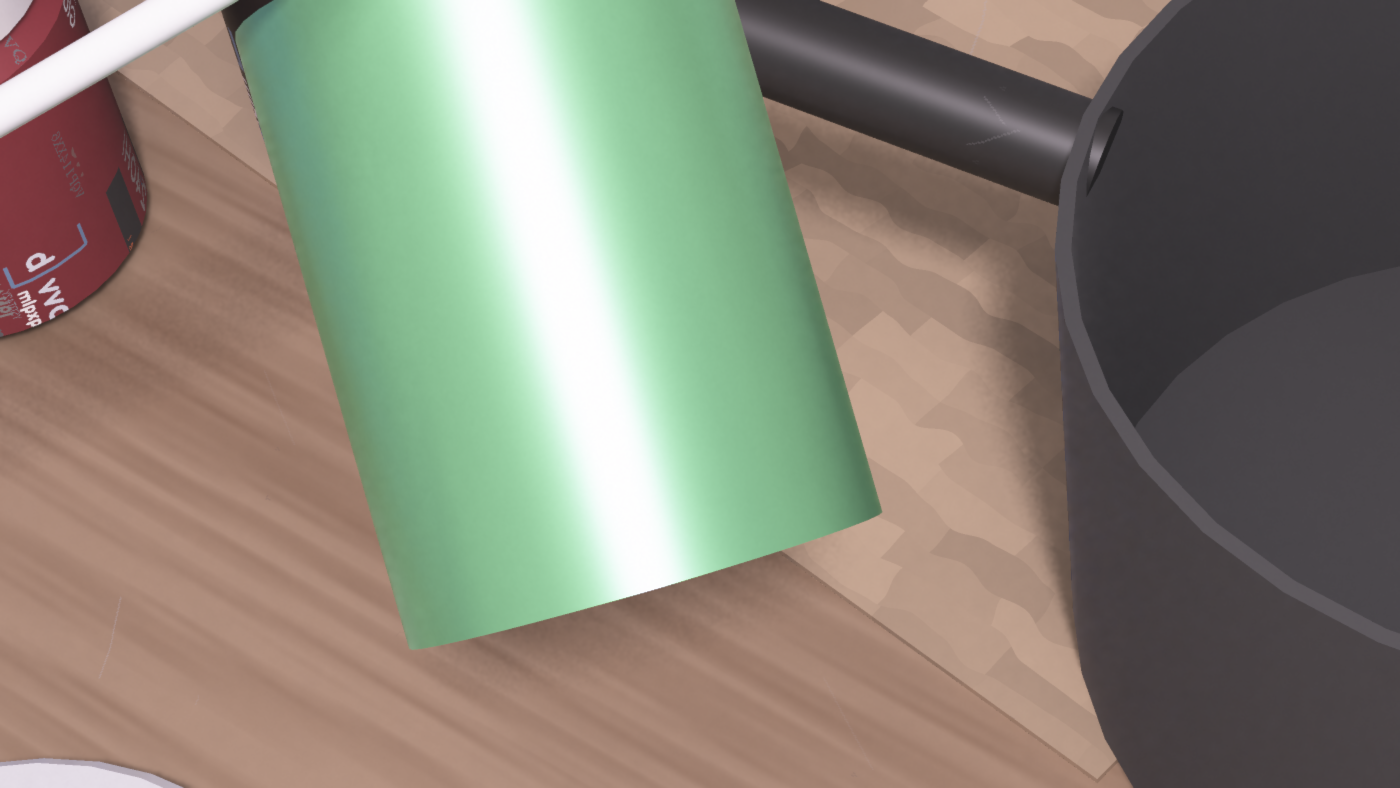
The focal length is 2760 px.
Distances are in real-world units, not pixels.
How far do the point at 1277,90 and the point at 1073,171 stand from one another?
85 mm

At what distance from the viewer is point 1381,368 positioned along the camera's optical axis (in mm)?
619

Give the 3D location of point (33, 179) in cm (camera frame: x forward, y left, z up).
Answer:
(64.2, 15.5, 5.0)

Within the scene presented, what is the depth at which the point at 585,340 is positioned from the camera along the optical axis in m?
0.368

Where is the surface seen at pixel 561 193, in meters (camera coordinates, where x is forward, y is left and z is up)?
(0.368, 0.019, 0.027)

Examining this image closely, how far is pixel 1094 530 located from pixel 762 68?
11.0cm

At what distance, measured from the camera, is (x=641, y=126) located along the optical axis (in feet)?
1.223

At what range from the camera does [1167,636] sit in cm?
50.0

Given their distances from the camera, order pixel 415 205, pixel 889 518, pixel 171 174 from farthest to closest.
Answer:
pixel 171 174 > pixel 889 518 > pixel 415 205

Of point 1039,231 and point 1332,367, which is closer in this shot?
point 1332,367

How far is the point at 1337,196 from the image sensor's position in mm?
614

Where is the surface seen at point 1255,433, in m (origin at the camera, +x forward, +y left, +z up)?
(0.611, -0.123, -0.009)

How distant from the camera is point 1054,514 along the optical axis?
23.94 inches

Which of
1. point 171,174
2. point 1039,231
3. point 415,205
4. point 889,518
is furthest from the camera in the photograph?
point 171,174

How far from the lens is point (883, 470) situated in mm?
621

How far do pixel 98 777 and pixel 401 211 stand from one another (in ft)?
0.803

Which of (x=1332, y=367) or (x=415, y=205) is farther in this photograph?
(x=1332, y=367)

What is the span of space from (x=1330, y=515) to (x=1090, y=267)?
0.309 ft

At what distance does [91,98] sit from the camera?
0.653 m

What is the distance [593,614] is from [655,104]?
0.249m

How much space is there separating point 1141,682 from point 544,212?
8.04 inches

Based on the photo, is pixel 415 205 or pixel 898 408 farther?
pixel 898 408

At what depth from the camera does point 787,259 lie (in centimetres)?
38.8
